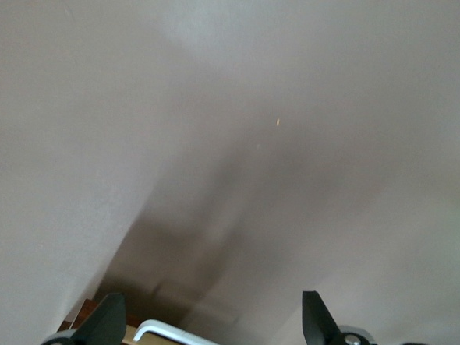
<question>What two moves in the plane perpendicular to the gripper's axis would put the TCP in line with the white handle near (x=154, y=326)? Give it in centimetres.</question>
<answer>It's 9.1 centimetres to the left and 15.0 centimetres down in the gripper's frame.</answer>
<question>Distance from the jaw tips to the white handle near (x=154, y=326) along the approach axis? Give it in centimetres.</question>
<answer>Estimated 21.8 centimetres.</answer>
